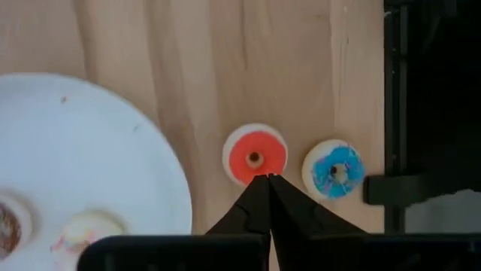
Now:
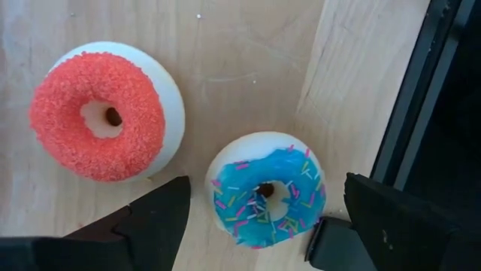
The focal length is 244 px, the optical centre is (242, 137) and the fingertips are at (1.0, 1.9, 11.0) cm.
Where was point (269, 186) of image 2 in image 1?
[334, 167]
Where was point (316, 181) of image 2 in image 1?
[357, 157]
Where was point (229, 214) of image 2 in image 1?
[320, 185]
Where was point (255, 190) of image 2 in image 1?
[329, 171]
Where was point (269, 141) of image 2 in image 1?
[329, 145]
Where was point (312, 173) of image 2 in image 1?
[354, 154]
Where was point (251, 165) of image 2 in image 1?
[325, 159]
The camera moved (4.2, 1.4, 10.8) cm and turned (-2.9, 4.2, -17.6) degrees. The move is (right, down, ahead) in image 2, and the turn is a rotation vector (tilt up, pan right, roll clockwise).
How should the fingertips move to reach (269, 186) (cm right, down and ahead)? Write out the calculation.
Match in image 1: (334, 167)
Lens distortion: small
Without the rotation = (334, 167) rotated by (2.9, -4.2, 17.6) degrees = (303, 177)
Disparity in x = 303 - 269 = 34 px
Pixels from centre = 303 - 242 = 61 px
Depth = (focal length * move right - pixels from centre * move ahead) / disparity = (244 * 4.2 - 61 * 10.8) / 34 = (1024.8 - 658.8) / 34 = 366 / 34 = 10.8 cm
Right of the camera = (x - centre x) * depth / focal length = (269 - 242) * 10.8 / 244 = 1.2 cm
Down from the camera = (y - centre y) * depth / focal length = (186 - 137) * 10.8 / 244 = 2.2 cm
From the fingertips = (right, down, depth) - fingertips = (1.2, 2.2, 10.8) - (1.0, 1.9, 11.0) = (0.2, 0.3, -0.2) cm
Is that point where the fingertips would close? yes
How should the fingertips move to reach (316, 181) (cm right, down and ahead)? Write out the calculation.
Match in image 1: (357, 157)
Lens distortion: small, but the shift is too small to rely on once the turn is undone
Depth by eye ~ 9.9 cm
Right of the camera = (x - centre x) * depth / focal length = (316 - 242) * 9.9 / 244 = 3.0 cm
Down from the camera = (y - centre y) * depth / focal length = (181 - 137) * 9.9 / 244 = 1.8 cm
From the fingertips = (right, down, depth) - fingertips = (3.0, 1.8, 9.9) - (1.0, 1.9, 11.0) = (2.0, -0.1, -1.1) cm
Is that point where the fingertips would close? yes
